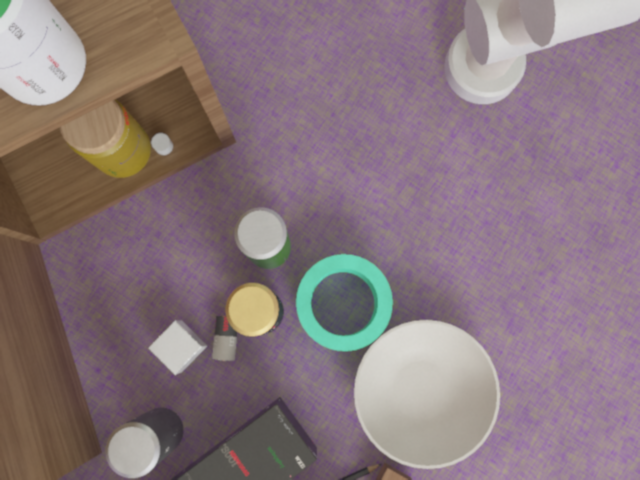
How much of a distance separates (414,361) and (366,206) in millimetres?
193

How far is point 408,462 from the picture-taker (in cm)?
76.6

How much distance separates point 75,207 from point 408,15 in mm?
471

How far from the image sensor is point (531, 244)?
0.842 meters

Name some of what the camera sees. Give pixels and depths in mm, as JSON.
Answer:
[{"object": "can", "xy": [254, 310], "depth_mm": 697}, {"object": "cube", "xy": [177, 346], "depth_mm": 783}]

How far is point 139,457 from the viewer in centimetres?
67.9

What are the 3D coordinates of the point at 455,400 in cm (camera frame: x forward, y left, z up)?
(81.5, -15.8, -18.7)

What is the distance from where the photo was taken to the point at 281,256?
2.499ft

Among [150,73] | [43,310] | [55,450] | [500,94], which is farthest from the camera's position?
[500,94]

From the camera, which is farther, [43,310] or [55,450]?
[43,310]

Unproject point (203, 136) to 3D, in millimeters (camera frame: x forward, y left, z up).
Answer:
(839, 140, 124)

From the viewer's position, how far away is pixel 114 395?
817 millimetres

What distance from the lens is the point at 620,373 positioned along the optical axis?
0.824 metres

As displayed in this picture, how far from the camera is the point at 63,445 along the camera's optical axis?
707mm

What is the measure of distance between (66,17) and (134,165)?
0.252 m

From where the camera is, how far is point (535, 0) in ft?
1.884

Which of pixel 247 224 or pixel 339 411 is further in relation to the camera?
pixel 339 411

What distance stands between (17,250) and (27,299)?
0.192 ft
